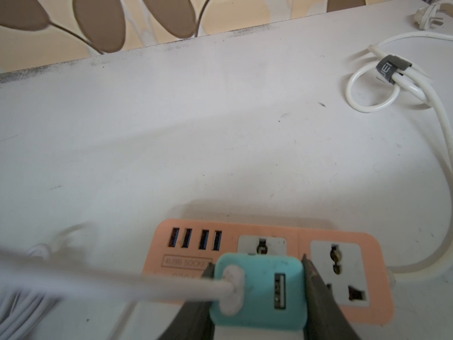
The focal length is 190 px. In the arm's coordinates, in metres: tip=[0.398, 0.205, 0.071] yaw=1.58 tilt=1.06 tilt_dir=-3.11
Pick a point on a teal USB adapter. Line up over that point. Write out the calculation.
Teal USB adapter: pixel (261, 297)
Spot straight below the gripper: (256, 275)
Gap right in the picture ≈ 0.003 m
Gap up in the picture ≈ -0.009 m
Picture right, in the arm's axes = (cos(yaw), sin(yaw)) = (cos(1.58), sin(1.58)) = (-0.009, 1.000)
Picture up, in the arm's axes = (-sin(yaw), cos(yaw)) = (-1.000, -0.009)
Move = gap right × picture right + gap up × picture up = 0.003 × (-0.009, 1.000) + (-0.009) × (-1.000, -0.009) = (0.009, 0.003) m
Goal = tip + move = (0.398, 0.205) + (0.009, 0.003) = (0.407, 0.208) m
Distance to move = √(0.009² + 0.003²) = 0.009 m
Lined up before the move (within 0.02 m)? 0.009 < 0.02, so yes
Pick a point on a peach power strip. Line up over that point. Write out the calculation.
Peach power strip: pixel (373, 297)
Spot straight below the gripper: (256, 275)
Gap right in the picture ≈ 0.072 m
Gap up in the picture ≈ -0.007 m
Picture right, in the arm's axes = (cos(yaw), sin(yaw)) = (cos(1.58), sin(1.58)) = (-0.009, 1.000)
Picture up, in the arm's axes = (-sin(yaw), cos(yaw)) = (-1.000, -0.009)
Move = gap right × picture right + gap up × picture up = 0.072 × (-0.009, 1.000) + (-0.007) × (-1.000, -0.009) = (0.006, 0.072) m
Goal = tip + move = (0.398, 0.205) + (0.006, 0.072) = (0.404, 0.277) m
Distance to move = √(0.006² + 0.072²) = 0.072 m
Lined up before the move (within 0.02 m)? 0.072 ≥ 0.02, so no
